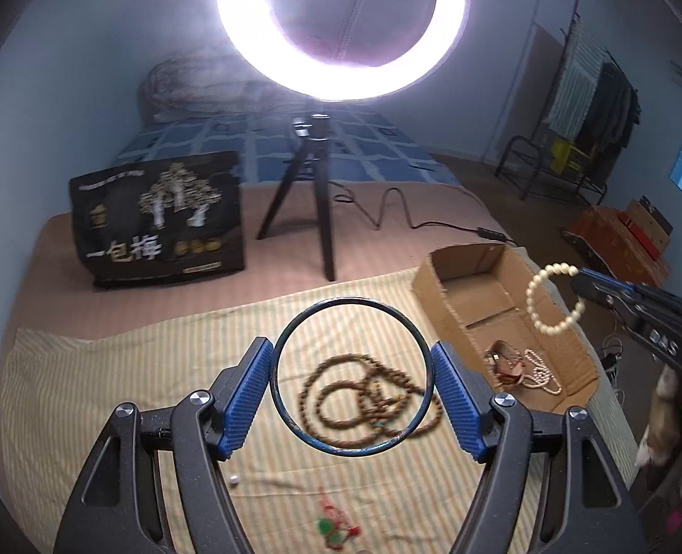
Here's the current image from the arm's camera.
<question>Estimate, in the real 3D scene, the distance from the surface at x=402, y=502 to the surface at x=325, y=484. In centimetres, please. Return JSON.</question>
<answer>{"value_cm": 7.3}</answer>
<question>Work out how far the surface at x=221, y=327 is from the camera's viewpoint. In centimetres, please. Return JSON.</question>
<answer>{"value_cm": 28.4}</answer>
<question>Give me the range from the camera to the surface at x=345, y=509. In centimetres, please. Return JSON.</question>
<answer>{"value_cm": 17.9}</answer>
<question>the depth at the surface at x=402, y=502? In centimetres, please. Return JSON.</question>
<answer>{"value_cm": 18.6}</answer>
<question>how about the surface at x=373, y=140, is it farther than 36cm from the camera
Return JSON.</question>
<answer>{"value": true}</answer>
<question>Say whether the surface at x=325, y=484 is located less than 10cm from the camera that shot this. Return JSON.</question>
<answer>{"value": false}</answer>
